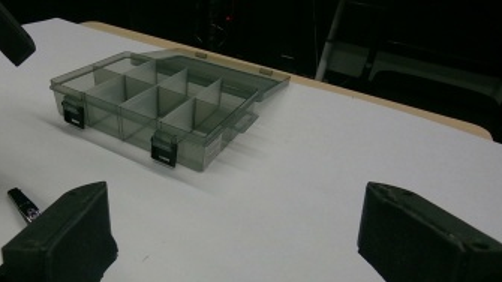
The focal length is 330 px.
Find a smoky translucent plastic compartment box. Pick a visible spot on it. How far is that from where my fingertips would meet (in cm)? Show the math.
Where the fingertips would meet: pixel (233, 198), depth ≈ 11.2 cm
Smoky translucent plastic compartment box: pixel (170, 99), depth ≈ 36.1 cm
Ahead = object depth - fingertip depth = 36.1 - 11.2 = 24.9 cm
Right of the fingertips ≈ -5.1 cm
Down from the fingertips ≈ -9.5 cm
Total distance = √(ahead² + right² + down²) = √(24.9² + (-5.1)² + (-9.5)²) = 27.1 cm
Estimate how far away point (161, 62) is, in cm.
42.1
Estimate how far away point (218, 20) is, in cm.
175.8
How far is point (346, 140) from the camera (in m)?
0.38
